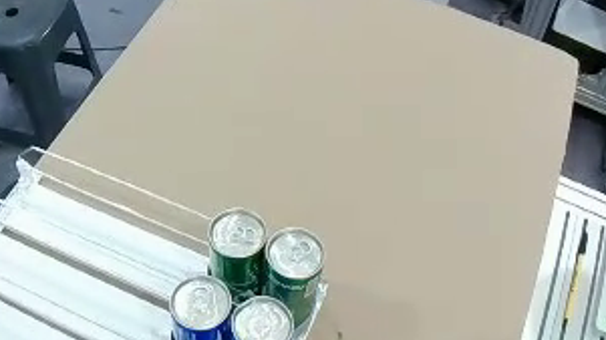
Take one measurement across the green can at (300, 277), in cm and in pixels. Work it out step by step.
Physical size ≈ 4.5 cm
Edge pixels: (268, 277), (321, 277)
Apparent size = 321 − 268 = 53 px
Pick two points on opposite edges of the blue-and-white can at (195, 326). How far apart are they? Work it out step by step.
Physical size ≈ 4.5 cm
Edge pixels: (174, 326), (228, 326)
Apparent size = 228 − 174 = 54 px
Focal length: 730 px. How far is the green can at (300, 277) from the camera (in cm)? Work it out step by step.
Distance = focal length × physical size / apparent size = 730 × 4.5 / 53 = 62.0 cm
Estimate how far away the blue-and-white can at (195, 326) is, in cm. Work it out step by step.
Distance = focal length × physical size / apparent size = 730 × 4.5 / 54 = 60.8 cm
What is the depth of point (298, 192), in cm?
83.3
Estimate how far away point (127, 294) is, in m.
0.759
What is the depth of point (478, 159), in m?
0.856
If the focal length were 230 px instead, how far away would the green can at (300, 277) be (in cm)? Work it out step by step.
Distance = focal length × physical size / apparent size = 230 × 4.5 / 53 = 19.5 cm
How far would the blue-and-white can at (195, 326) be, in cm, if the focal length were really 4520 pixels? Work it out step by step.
Distance = focal length × physical size / apparent size = 4520 × 4.5 / 54 = 376.7 cm
